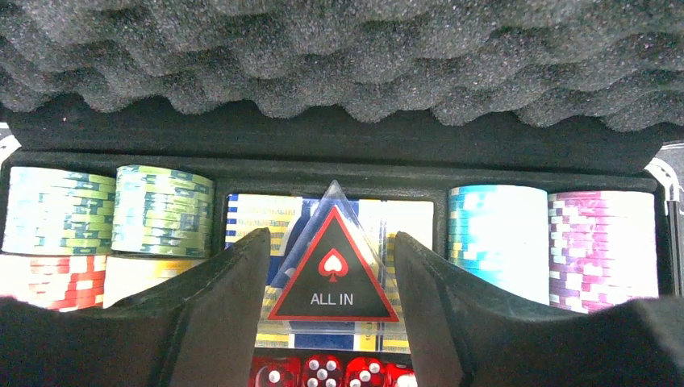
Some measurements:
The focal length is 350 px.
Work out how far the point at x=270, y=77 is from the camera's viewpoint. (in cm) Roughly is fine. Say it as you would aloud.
eleven centimetres

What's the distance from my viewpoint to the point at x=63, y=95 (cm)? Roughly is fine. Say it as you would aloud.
fourteen centimetres

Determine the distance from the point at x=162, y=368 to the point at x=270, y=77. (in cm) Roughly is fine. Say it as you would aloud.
nine centimetres

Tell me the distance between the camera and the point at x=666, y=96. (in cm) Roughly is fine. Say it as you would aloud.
twelve centimetres

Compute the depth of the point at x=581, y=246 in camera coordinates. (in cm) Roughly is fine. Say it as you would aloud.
fourteen centimetres

